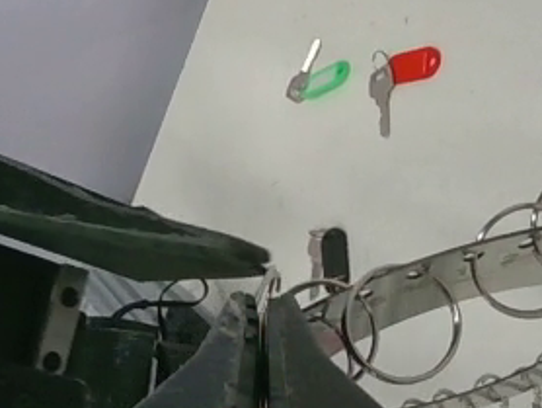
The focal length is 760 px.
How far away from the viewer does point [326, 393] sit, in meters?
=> Approx. 0.094 meters.
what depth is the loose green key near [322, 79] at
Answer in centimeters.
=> Approx. 59.5 centimeters.
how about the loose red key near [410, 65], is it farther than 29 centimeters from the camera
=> Yes.
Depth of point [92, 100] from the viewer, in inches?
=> Approx. 31.7 inches.
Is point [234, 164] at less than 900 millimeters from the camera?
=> Yes.
